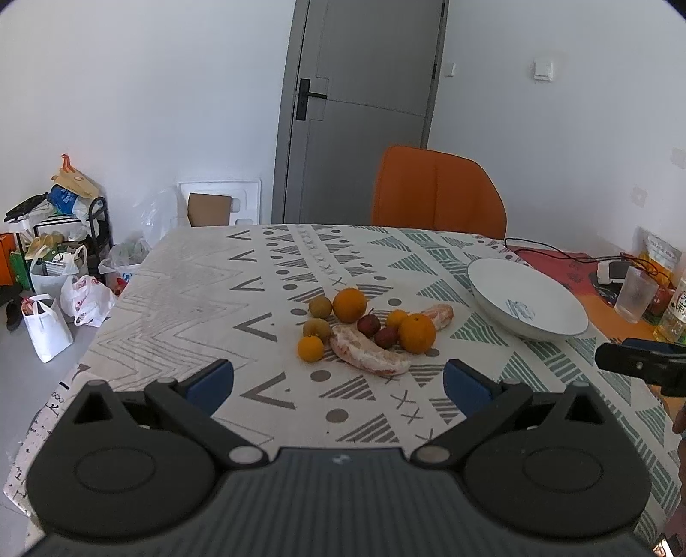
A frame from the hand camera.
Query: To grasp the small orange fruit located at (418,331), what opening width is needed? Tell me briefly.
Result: My estimate is 3.9 centimetres.
